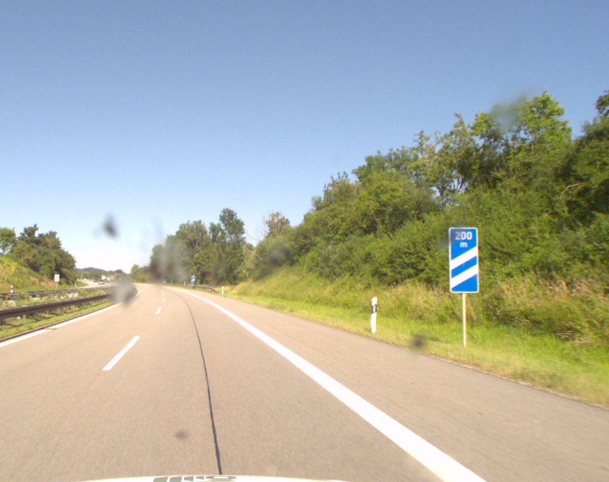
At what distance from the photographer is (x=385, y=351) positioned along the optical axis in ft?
36.6

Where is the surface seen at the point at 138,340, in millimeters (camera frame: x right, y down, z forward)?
(-4437, 2620, 12967)

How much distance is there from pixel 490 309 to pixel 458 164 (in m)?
15.4

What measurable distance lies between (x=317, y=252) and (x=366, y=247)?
15.6 m

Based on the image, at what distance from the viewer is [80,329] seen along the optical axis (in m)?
16.4

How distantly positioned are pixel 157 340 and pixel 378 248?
20.7 meters

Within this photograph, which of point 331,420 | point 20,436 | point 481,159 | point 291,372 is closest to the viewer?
point 20,436

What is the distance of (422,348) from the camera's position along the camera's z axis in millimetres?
11726

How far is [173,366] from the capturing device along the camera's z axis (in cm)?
903

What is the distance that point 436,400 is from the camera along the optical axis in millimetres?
6806

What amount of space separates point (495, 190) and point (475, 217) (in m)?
5.48

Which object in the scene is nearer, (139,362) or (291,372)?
(291,372)

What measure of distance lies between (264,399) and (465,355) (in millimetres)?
5335

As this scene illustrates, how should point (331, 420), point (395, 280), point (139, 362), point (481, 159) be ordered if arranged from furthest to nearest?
point (481, 159), point (395, 280), point (139, 362), point (331, 420)

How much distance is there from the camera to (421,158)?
101ft

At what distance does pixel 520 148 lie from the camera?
27386 mm

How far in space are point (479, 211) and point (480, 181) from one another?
5803 mm

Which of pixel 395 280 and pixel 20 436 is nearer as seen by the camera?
pixel 20 436

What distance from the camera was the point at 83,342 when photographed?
12.6 metres

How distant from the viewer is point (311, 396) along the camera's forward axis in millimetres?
6909

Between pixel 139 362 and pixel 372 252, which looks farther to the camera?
pixel 372 252

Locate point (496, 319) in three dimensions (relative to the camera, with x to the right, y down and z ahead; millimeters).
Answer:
(5221, 2282, 16264)

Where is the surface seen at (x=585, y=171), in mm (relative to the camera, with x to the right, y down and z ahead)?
(8957, -2182, 20073)
